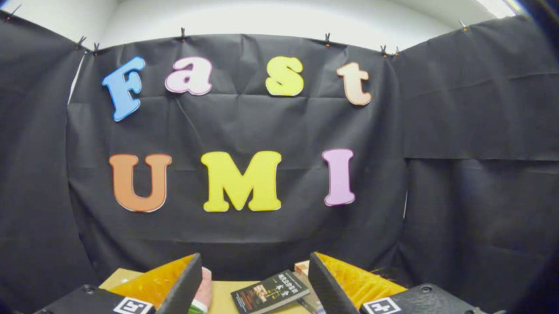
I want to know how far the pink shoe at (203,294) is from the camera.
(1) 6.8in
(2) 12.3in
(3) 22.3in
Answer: 3
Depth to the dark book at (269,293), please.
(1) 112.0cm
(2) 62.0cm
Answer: 2
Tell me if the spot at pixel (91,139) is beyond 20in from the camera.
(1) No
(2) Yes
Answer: 2
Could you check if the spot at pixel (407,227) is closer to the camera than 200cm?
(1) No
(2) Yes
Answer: 2
